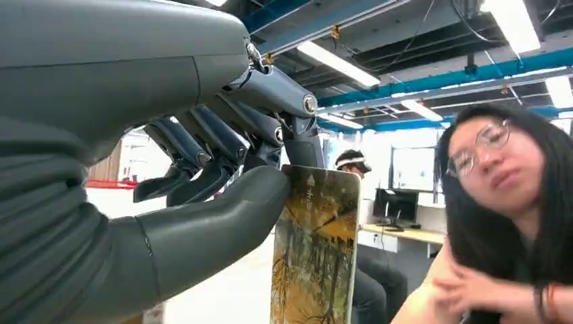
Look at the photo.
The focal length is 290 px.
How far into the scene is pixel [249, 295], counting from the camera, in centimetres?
Depth: 38.5 cm.
